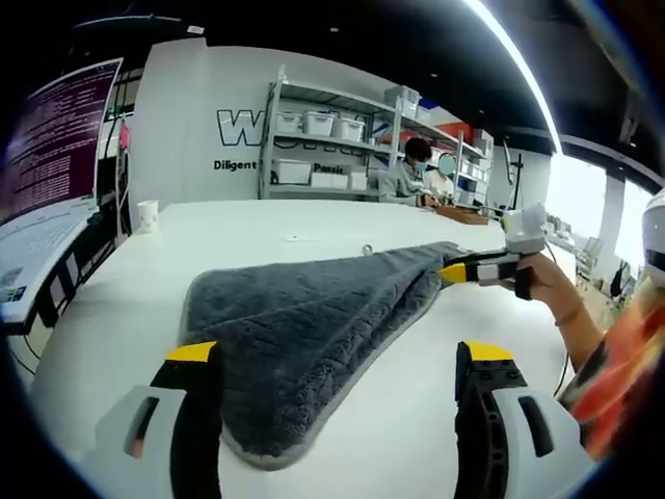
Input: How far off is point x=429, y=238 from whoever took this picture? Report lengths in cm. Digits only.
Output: 69.0
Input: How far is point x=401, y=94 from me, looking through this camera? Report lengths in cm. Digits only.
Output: 237.5
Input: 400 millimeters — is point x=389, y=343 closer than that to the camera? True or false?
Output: True.
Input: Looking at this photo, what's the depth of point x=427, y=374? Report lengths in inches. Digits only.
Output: 7.5
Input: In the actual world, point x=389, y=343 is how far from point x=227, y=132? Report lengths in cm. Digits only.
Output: 273.7
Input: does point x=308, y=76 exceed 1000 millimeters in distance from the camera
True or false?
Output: True.
